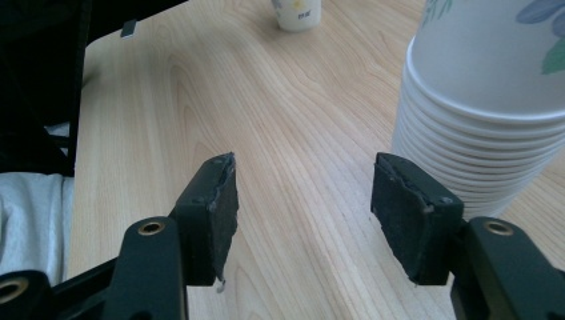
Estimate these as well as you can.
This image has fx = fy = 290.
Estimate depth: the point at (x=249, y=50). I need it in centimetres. 34.8 cm
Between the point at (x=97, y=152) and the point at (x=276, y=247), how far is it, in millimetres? 221 mm
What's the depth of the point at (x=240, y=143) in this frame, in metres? 0.262 m
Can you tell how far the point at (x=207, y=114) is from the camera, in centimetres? 29.6 cm
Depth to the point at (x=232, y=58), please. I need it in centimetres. 34.5 cm
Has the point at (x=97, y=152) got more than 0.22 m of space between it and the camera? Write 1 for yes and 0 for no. 1
